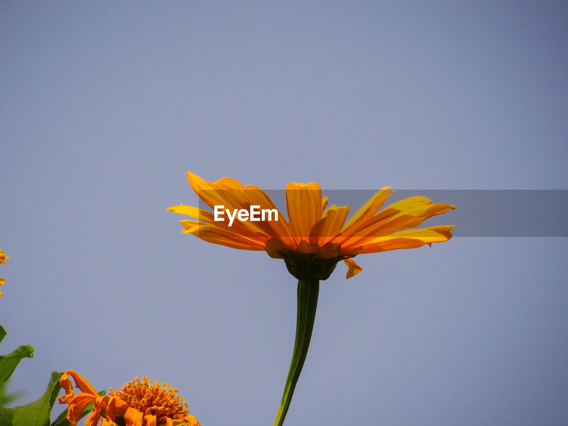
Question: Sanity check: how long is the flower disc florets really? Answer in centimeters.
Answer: 2.5 cm

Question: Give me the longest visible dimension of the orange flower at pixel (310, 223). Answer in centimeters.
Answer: 7.5 cm

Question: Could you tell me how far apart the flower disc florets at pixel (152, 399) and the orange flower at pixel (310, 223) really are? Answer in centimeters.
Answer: 8.0 cm

